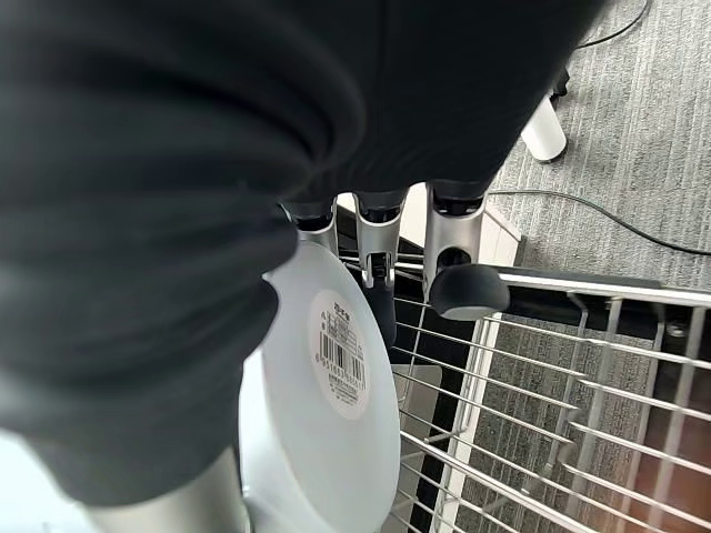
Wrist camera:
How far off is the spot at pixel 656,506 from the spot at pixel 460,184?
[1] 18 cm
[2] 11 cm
1

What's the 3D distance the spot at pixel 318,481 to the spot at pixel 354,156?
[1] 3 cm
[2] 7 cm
2

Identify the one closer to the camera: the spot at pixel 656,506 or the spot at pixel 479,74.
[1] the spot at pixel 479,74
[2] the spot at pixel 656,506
1

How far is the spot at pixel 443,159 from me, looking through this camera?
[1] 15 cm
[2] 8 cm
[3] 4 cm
2

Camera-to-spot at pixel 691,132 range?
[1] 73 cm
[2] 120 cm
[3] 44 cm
1

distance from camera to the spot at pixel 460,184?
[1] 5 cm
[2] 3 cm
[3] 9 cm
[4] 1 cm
3

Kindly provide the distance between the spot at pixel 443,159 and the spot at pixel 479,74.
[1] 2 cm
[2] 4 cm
1

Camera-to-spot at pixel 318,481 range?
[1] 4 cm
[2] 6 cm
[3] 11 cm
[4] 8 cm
4

